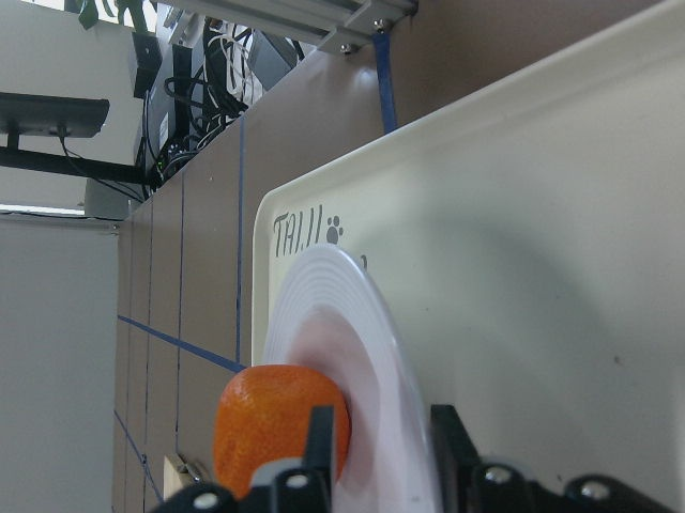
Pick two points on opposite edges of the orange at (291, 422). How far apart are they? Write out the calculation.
Actual size ~ 6.1 cm
Endpoints: (213, 439), (347, 410)
Size in the image = sqrt((347 - 213)**2 + (439 - 410)**2) = 137 px
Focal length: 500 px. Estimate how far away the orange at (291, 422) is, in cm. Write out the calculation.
Depth = focal length * actual size / size in the image = 500 * 6.1 / 137 = 22.3 cm
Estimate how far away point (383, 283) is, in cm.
26.1
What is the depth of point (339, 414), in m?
0.214
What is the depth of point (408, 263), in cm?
24.3
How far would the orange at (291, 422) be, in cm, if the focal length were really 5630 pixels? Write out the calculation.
Depth = focal length * actual size / size in the image = 5630 * 6.1 / 137 = 250.7 cm
